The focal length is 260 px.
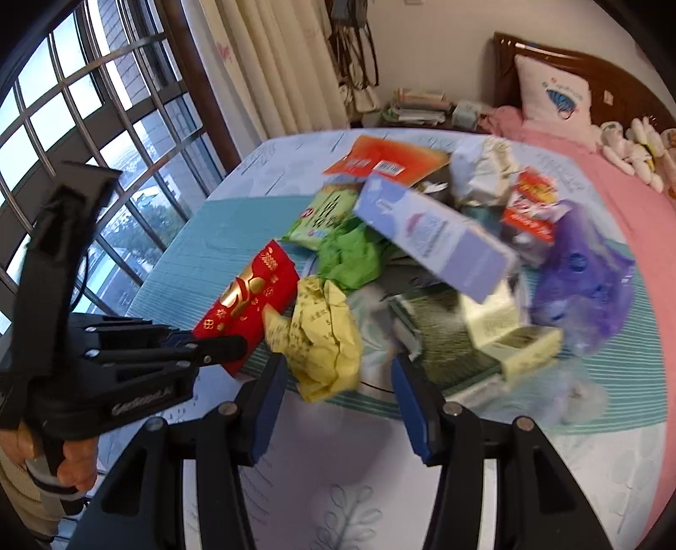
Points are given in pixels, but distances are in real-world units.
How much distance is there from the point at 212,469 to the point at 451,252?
0.14m

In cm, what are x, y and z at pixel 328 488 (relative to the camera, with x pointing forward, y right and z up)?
(12.7, -0.7, -12.4)

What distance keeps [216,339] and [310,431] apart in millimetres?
85

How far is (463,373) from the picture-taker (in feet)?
0.39

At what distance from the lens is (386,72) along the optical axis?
0.88 meters

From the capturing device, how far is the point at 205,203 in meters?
0.37

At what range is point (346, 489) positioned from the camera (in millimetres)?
125

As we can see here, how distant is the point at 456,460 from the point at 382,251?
6.35 inches

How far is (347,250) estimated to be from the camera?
7.45 inches

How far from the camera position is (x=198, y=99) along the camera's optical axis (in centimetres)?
50.8

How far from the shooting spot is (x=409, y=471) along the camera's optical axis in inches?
4.93

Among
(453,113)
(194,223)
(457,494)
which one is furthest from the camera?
(453,113)

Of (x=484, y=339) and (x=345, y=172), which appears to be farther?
(x=345, y=172)

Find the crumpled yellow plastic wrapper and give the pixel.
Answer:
(321, 339)

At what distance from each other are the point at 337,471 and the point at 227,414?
105 millimetres

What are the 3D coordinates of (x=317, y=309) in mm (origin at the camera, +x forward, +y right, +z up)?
(149, -13, -11)

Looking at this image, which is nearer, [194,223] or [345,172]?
[345,172]

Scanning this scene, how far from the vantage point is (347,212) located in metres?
0.23
